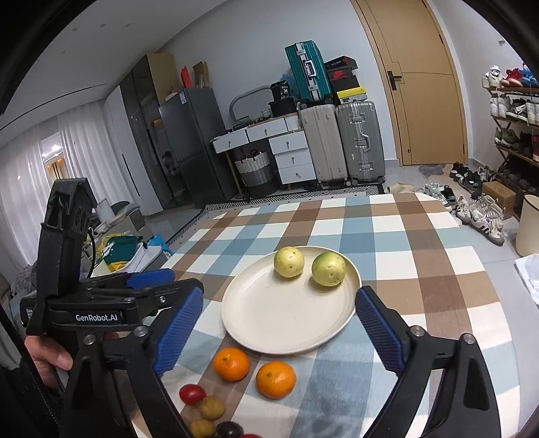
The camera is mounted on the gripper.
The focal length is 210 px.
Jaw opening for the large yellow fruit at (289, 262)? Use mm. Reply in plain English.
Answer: The width of the large yellow fruit at (289, 262) is 45 millimetres.
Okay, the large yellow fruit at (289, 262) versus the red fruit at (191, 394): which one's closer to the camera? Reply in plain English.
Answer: Of the two, the large yellow fruit at (289, 262) and the red fruit at (191, 394), the one nearest the camera is the red fruit.
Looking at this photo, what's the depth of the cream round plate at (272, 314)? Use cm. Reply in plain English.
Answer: The cream round plate at (272, 314) sits 26.9 centimetres from the camera.
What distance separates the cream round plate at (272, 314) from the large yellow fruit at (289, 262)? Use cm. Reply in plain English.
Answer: The estimated distance from the large yellow fruit at (289, 262) to the cream round plate at (272, 314) is 7.8 centimetres.
